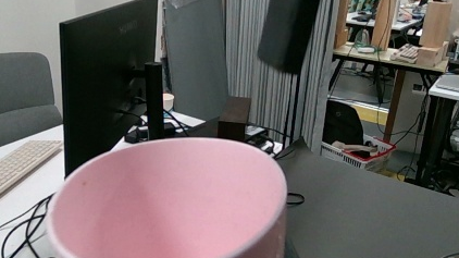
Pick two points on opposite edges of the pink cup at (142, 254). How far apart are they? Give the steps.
Actual size ≈ 5.7 cm
Endpoints: (57, 254), (282, 254)
Apparent size = 282 - 57 = 225 px
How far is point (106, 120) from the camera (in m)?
0.925
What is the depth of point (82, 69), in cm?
78.8
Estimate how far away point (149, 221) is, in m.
0.153
